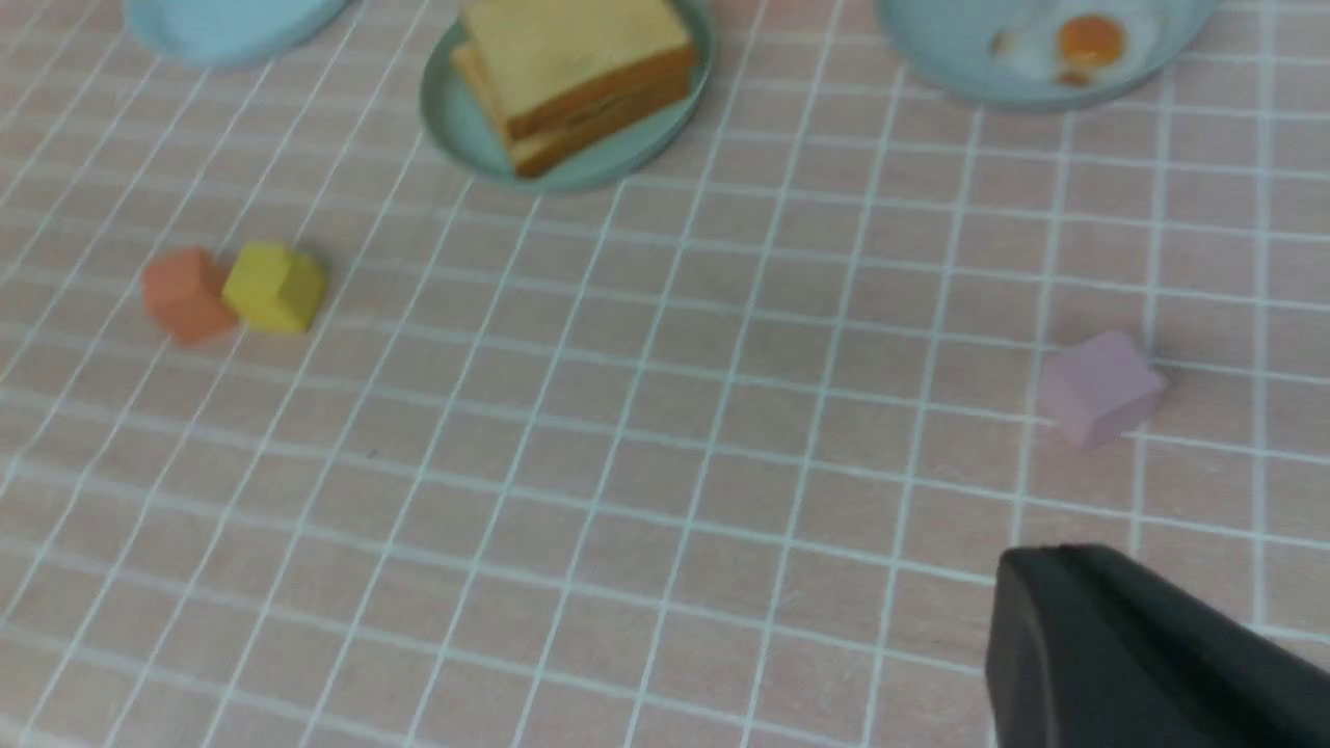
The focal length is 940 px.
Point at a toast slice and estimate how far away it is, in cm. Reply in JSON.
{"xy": [569, 53], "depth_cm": 53.7}
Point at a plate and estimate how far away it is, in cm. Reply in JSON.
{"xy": [459, 131], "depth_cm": 60.2}
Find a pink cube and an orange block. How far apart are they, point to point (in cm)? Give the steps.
Pink cube: at (1101, 388), depth ~ 40.2 cm
Orange block: at (182, 276), depth ~ 53.6 cm
Offset in the image plane ~ 46.6 cm
Depth offset = 53.6 - 40.2 = 13.4 cm
Total distance = sqrt(offset in the image plane**2 + depth offset**2) = sqrt(46.6**2 + 13.4**2) = 48.5 cm
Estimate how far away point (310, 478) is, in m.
0.497
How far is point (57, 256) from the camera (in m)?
0.615
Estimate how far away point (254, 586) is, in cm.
47.0
